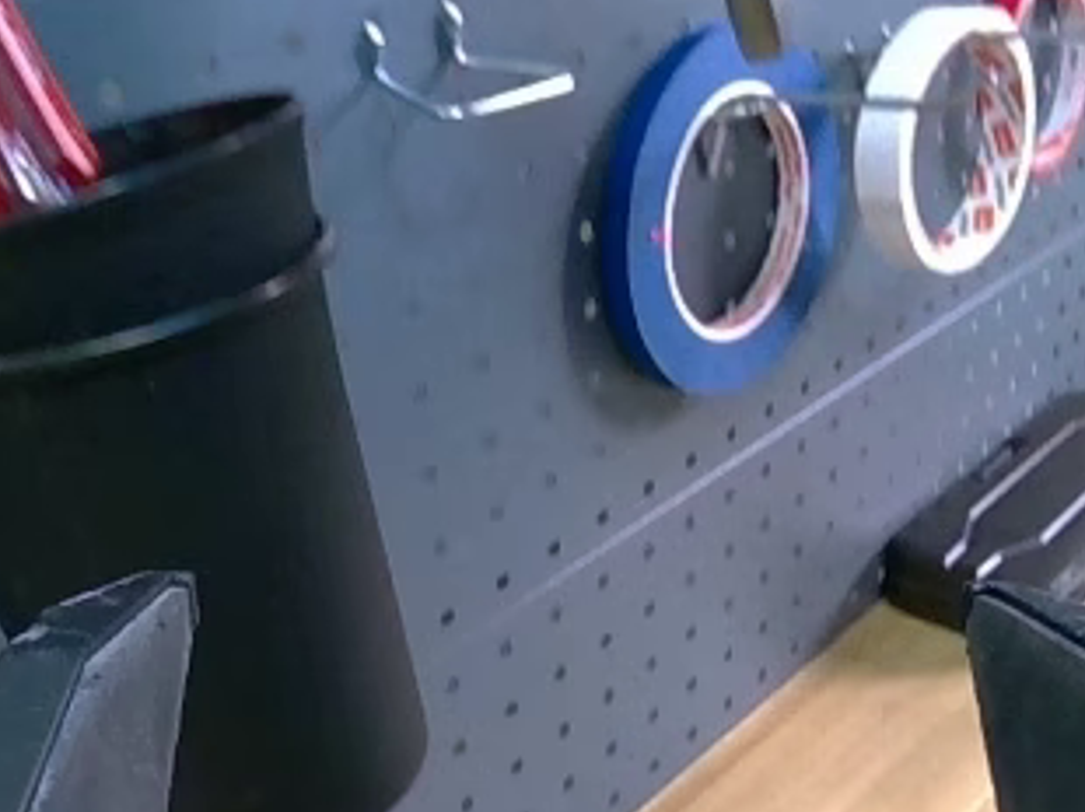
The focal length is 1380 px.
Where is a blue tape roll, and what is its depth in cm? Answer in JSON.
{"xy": [694, 355], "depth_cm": 44.2}
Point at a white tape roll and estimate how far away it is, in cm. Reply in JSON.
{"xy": [946, 50], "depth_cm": 46.1}
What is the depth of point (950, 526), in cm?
62.8
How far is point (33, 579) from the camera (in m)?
0.21
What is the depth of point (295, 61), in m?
0.32
